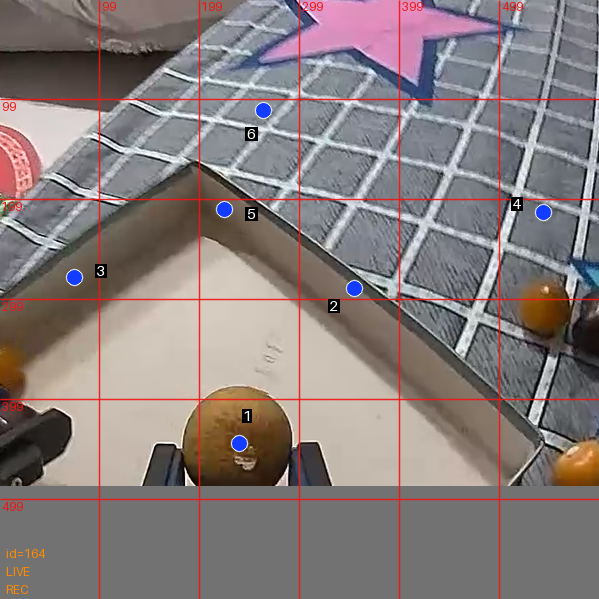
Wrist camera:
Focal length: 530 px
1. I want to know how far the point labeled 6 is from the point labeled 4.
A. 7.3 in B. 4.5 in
A
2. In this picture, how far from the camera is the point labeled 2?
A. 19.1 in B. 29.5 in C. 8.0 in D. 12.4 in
C
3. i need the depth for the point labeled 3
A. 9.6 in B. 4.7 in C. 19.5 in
A
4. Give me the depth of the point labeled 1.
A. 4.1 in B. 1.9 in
A
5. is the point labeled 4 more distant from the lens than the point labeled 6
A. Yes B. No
B
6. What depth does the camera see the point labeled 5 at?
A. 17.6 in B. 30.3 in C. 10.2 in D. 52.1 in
C
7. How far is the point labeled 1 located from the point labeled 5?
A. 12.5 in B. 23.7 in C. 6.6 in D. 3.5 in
C
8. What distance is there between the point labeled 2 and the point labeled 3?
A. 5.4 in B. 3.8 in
A
